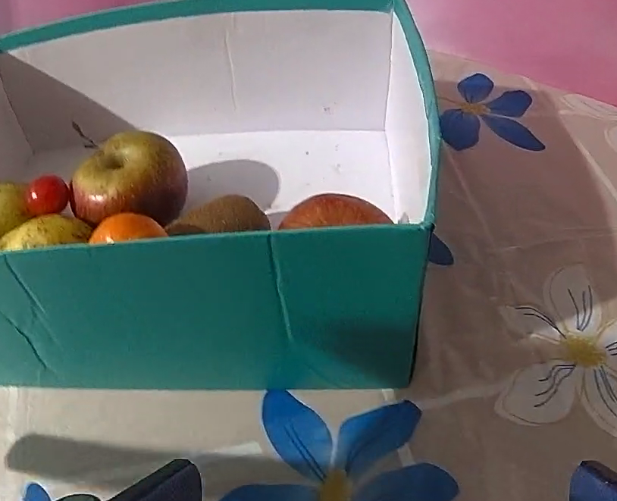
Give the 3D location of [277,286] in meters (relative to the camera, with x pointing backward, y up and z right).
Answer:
(-0.201, -0.013, -0.011)

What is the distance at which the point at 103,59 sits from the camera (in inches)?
13.81

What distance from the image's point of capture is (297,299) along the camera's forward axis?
0.206m

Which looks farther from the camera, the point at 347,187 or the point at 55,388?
the point at 347,187

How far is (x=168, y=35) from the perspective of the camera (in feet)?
1.111

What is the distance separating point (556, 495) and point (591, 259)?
14.9 cm

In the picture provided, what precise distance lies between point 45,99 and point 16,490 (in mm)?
266

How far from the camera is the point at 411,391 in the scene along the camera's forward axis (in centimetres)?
25.6

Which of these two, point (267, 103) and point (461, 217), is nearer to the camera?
point (461, 217)

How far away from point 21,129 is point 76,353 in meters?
0.235

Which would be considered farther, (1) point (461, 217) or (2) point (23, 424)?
(1) point (461, 217)

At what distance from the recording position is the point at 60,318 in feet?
0.718

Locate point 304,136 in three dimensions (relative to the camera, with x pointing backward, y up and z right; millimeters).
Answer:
(-387, 79, -4)

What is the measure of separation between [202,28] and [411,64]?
14.2cm

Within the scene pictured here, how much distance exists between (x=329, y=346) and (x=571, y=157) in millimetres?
248

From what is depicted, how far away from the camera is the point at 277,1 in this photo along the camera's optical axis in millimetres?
321

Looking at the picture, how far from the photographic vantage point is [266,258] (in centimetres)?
18.9

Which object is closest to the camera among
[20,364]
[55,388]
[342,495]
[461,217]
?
[342,495]

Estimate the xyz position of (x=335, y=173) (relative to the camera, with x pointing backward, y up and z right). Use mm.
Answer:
(-361, 50, 17)

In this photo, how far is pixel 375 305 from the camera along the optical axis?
0.208 metres

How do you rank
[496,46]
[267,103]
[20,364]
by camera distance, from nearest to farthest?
[20,364] < [267,103] < [496,46]

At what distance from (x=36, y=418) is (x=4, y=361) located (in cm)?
3.5

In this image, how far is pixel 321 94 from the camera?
1.211 feet
